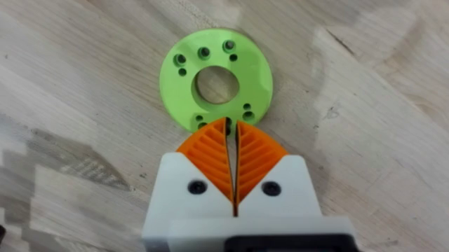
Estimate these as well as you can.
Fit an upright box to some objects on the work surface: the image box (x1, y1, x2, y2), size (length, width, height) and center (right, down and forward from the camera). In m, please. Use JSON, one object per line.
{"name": "green plastic ring", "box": [159, 29, 273, 134], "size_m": [0.086, 0.077, 0.019], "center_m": [-0.007, -0.037, 0.206]}

